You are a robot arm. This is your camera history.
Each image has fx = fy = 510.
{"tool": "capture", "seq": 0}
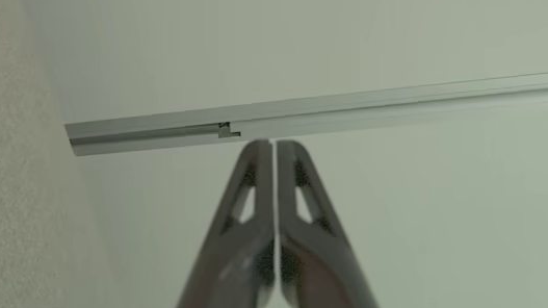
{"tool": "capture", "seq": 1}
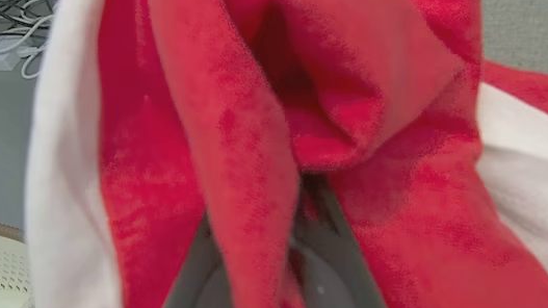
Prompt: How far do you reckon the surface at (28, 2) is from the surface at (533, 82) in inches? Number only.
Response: 47.8

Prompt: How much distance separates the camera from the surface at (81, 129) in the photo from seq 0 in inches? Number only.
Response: 30.5

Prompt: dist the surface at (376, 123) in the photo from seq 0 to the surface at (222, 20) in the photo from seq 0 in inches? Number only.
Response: 11.8

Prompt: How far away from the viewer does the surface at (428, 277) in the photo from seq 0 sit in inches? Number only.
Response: 40.1

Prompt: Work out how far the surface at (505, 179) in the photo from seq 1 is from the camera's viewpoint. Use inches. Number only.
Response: 4.3

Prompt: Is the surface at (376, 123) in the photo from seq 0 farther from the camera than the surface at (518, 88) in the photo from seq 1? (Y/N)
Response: Y

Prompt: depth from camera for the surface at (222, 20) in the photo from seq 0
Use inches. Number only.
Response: 27.1

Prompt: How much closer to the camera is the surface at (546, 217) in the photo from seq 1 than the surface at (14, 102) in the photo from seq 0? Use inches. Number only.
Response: 9.3

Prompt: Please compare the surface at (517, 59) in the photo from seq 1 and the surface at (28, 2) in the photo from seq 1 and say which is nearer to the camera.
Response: surface at (517, 59) in the photo from seq 1

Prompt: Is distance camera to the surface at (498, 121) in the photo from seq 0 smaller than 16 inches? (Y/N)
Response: N

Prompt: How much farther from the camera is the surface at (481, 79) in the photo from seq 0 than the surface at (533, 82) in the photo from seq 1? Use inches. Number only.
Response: 25.6

